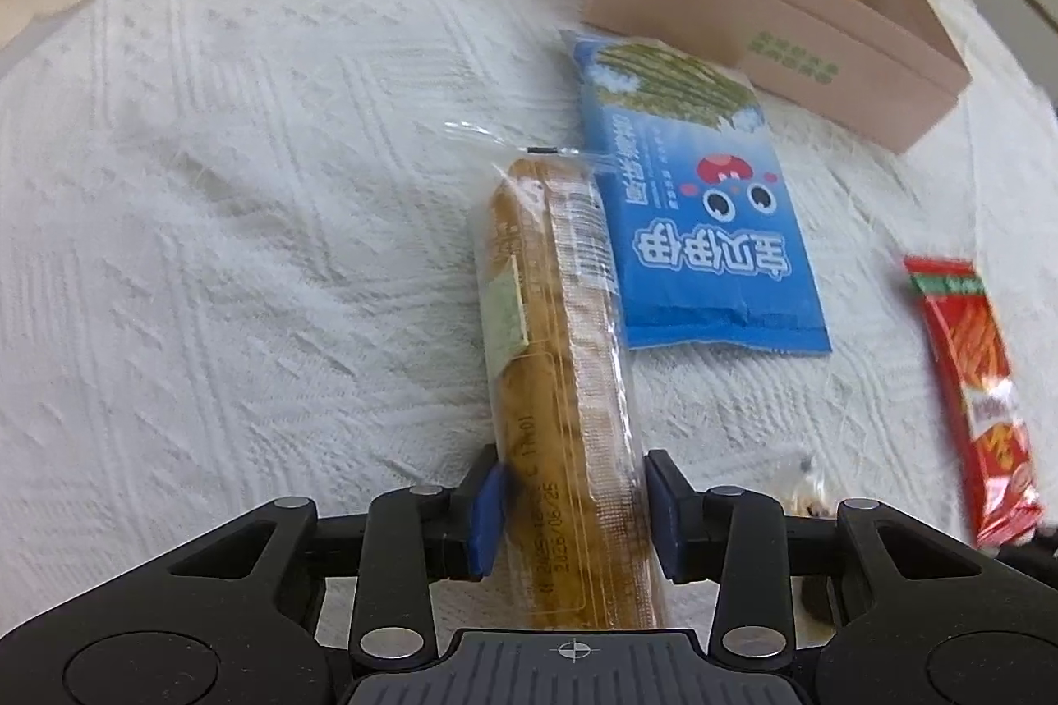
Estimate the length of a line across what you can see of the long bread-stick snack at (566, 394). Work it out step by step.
Physical size ≈ 3.1 cm
Edges: (493, 404), (626, 387)
Size in the image = sqrt((626 - 493)^2 + (404 - 387)^2) = 134 px
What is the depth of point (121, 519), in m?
0.122
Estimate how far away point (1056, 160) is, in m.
0.444
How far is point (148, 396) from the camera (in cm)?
13.8
